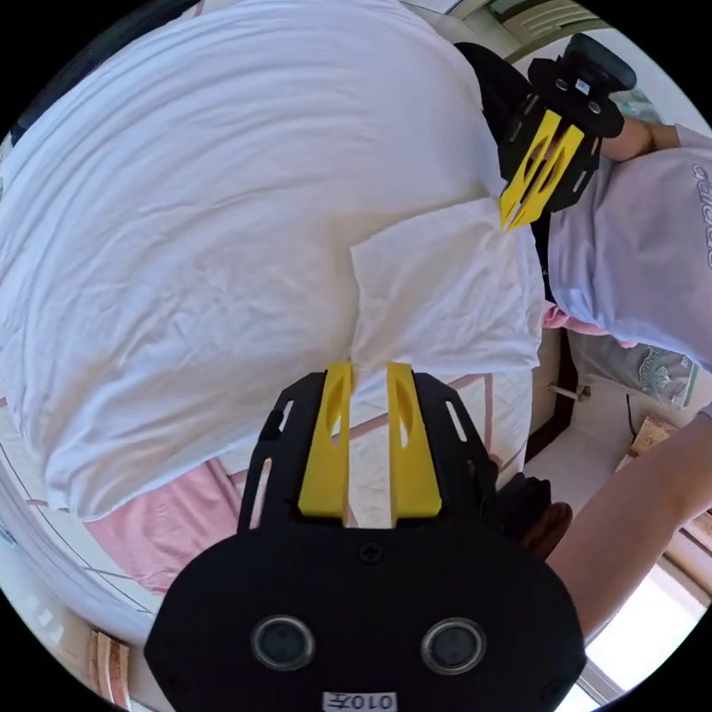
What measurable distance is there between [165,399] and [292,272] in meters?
0.133

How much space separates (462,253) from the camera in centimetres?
20.3

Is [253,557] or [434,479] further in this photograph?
[434,479]

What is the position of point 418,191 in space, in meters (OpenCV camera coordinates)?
(0.056, -0.149, 0.184)

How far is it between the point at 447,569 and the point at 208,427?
17.5 cm

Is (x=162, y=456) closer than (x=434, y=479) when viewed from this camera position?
No

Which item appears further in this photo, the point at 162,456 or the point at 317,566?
the point at 162,456

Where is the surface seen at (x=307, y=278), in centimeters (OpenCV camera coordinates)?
(-3.5, -5.6, 16.8)

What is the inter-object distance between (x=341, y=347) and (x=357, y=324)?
0.071 feet

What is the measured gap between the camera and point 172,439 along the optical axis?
144 millimetres

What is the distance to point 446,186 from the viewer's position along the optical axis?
0.192 m

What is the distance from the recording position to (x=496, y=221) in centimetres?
20.8

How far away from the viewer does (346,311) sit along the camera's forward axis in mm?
184

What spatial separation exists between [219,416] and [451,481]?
0.160 meters

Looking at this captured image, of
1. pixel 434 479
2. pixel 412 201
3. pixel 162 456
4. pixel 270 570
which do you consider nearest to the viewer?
pixel 270 570

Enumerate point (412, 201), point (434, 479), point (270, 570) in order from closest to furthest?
point (270, 570), point (434, 479), point (412, 201)

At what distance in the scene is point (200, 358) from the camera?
15.0 cm

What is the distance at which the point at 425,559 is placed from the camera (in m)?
0.041

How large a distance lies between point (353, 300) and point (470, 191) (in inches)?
7.02

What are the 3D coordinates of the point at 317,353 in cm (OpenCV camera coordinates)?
(-2.9, -0.2, 17.8)

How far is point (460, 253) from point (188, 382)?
0.828 feet

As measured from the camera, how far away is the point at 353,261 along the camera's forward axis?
17.5cm

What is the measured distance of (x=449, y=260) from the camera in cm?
20.2
